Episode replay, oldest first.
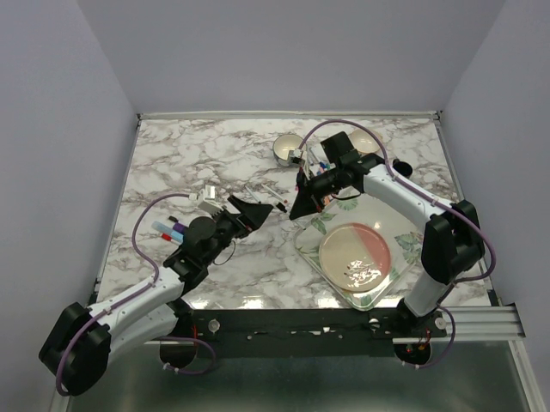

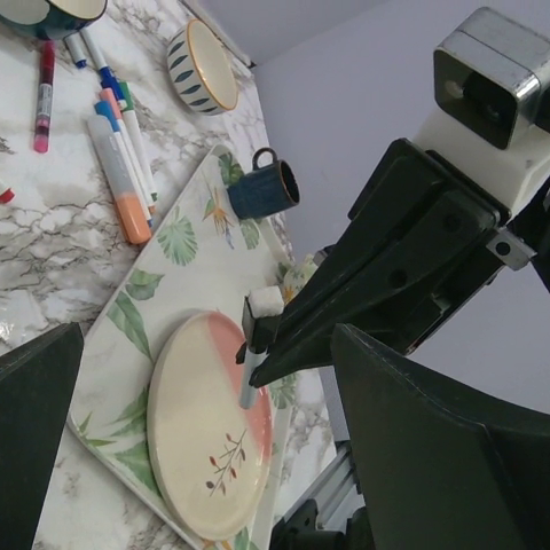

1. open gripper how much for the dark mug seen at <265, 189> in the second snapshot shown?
The dark mug seen at <265, 189> in the second snapshot shown is roughly 9.2 cm across.
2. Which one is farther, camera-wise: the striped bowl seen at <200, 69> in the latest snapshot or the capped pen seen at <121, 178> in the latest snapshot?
Of the striped bowl seen at <200, 69> in the latest snapshot and the capped pen seen at <121, 178> in the latest snapshot, the more distant from the viewpoint is the striped bowl.
